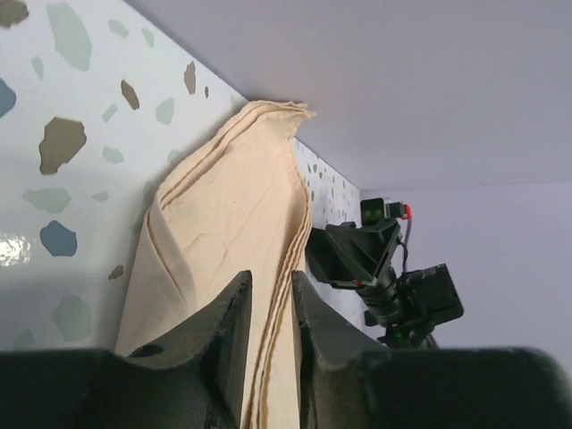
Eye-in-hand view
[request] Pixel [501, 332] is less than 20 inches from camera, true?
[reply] no
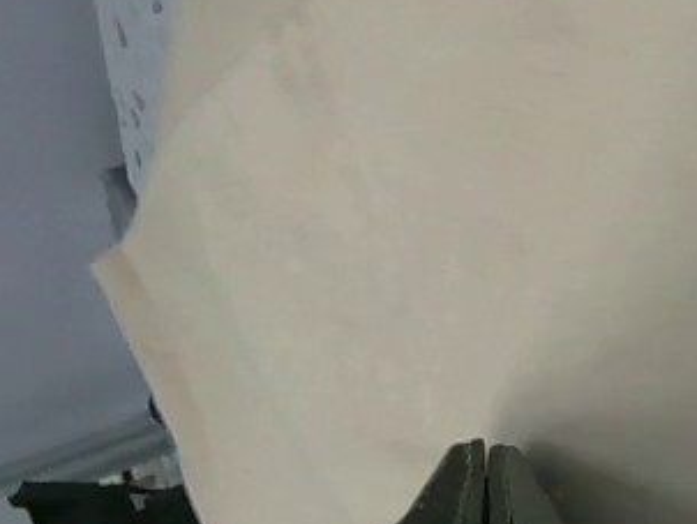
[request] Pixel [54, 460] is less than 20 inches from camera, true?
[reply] no
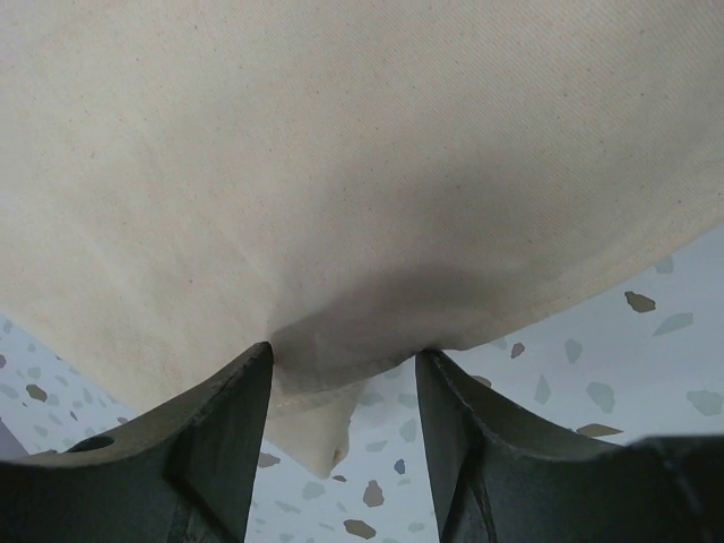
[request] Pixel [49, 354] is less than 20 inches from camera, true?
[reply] yes
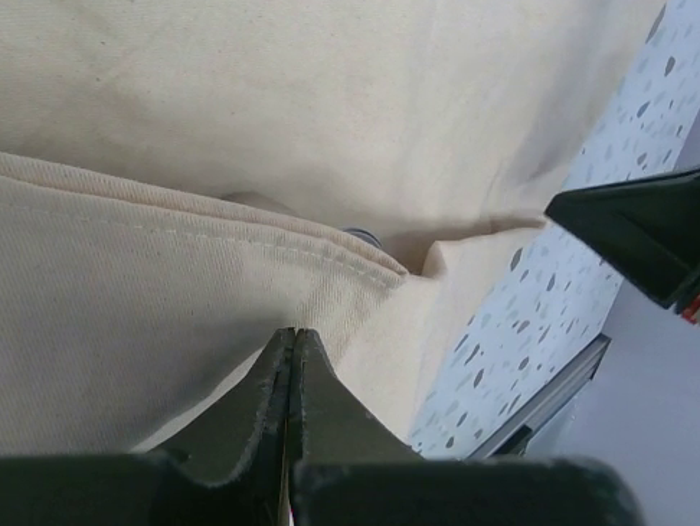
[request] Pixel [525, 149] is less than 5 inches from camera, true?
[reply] no
